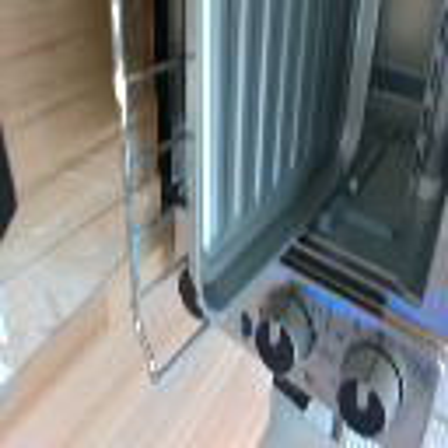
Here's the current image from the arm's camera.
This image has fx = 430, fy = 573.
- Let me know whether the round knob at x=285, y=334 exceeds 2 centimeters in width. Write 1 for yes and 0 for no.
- 1
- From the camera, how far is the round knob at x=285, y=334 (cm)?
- 27.4 centimeters
